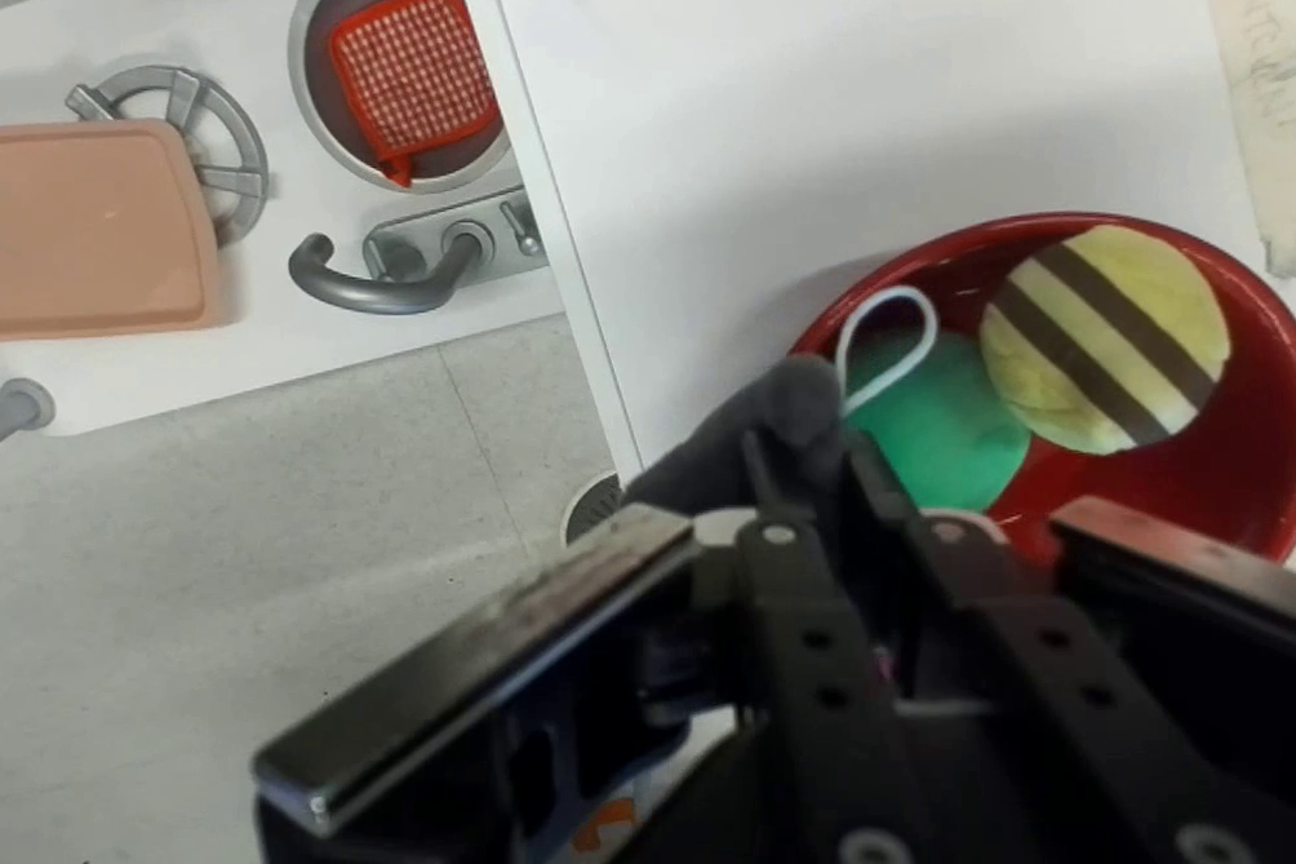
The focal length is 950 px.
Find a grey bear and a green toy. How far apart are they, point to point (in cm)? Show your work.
Grey bear: at (718, 459), depth ≈ 16.7 cm
Green toy: at (942, 438), depth ≈ 25.5 cm
Offset across the image ≈ 6.7 cm
Depth offset = 25.5 - 16.7 = 8.8 cm
Straight-line distance = √(offset across the image² + depth offset²) = √(6.7² + 8.8²) = 11.1 cm
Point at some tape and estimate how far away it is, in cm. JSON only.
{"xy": [1295, 191], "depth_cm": 27.9}
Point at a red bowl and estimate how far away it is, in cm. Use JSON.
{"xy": [1259, 451], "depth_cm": 27.1}
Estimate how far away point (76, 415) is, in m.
0.733
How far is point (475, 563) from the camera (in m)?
1.300
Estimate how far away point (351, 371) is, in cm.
118.7
